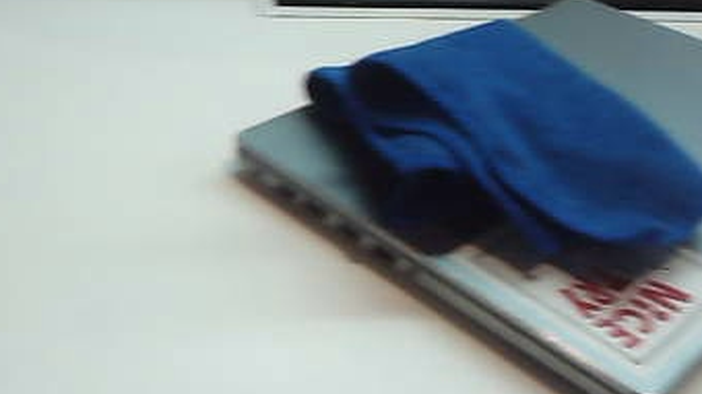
(1) is the blue rag @ (508,137) too wide for a gripper opening of 40 centimeters?
Solution: Nope.
(2) Determine whether the blue rag @ (508,137) must move left or right to become horizontally centred in the image.
Solution: Left.
